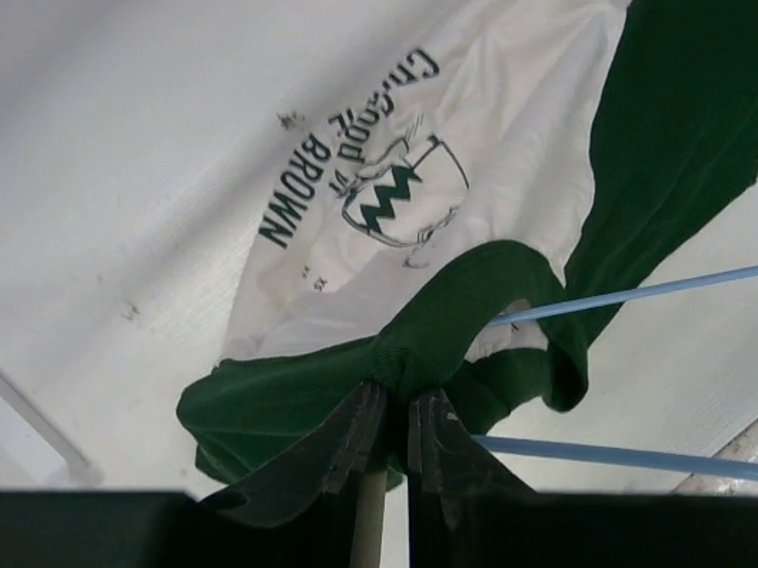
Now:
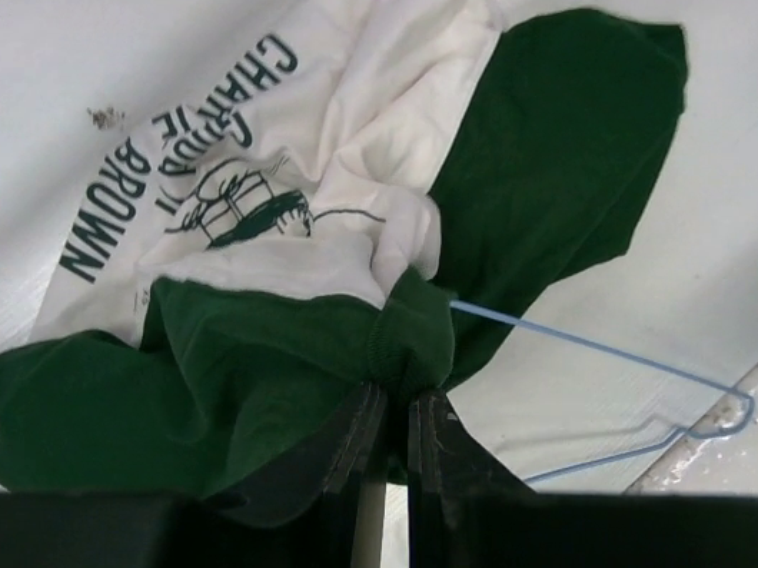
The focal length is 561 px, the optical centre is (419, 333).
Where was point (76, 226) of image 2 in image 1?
[272, 204]
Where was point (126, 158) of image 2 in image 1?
[311, 148]
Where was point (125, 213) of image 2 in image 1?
[307, 194]
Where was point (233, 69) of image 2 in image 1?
[388, 77]
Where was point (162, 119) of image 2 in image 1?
[336, 119]
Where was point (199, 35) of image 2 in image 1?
[365, 52]
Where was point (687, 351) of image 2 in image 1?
out of view
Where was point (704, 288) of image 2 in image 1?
out of view
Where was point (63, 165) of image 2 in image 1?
[261, 156]
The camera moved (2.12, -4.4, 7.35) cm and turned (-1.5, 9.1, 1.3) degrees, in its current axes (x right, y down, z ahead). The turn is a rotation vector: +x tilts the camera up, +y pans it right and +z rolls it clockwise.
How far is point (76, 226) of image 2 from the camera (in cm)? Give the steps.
Same point in image 1: (272, 204)
Lens distortion: small
With the camera's turn undone = (272, 204) rotated by (1.5, -9.1, -1.3) degrees = (167, 185)
Shift in x = 167 - 76 = 91 px
Pixels from centre = 167 - 419 = -252 px
Depth = (focal length × move right - pixels from centre × move ahead) / shift = (561 × 2.12 - (-252) × 7.35) / 91 = (1189.32 - (-1852.2)) / 91 = 3041.52 / 91 = 33.4 cm
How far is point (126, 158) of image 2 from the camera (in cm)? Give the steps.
Same point in image 1: (311, 148)
Lens distortion: small
With the camera's turn undone = (311, 148) rotated by (1.5, -9.1, -1.3) degrees = (209, 126)
Shift in x = 209 - 126 = 83 px
Pixels from centre = 209 - 419 = -210 px
Depth = (focal length × move right - pixels from centre × move ahead) / shift = (561 × 2.12 - (-210) × 7.35) / 83 = (1189.32 - (-1543.5)) / 83 = 2732.82 / 83 = 32.9 cm
